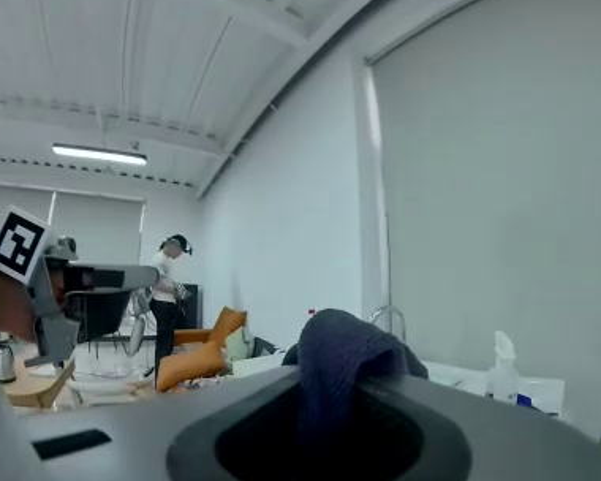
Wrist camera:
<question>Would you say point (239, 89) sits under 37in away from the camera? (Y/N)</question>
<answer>N</answer>
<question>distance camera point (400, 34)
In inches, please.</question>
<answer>About 42.1in</answer>
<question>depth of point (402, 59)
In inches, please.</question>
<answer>About 43.7in</answer>
